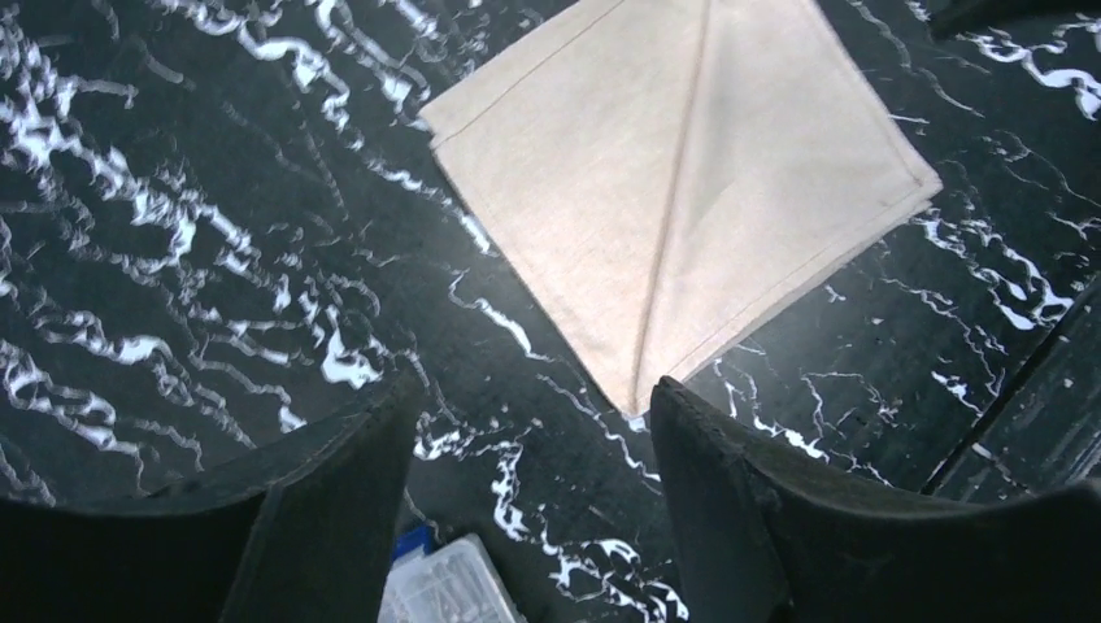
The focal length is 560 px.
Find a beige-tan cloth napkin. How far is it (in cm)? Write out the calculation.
Pixel: (678, 158)
Edge pixels: (518, 270), (836, 39)
Apparent span = sqrt((836 - 518)**2 + (270 - 39)**2) = 393 px
Real span ~ 26.1 cm
Depth = focal length * real span / apparent span = 560 * 26.1 / 393 = 37.2 cm
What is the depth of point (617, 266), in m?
0.37
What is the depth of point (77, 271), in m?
0.37
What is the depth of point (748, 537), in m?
0.08
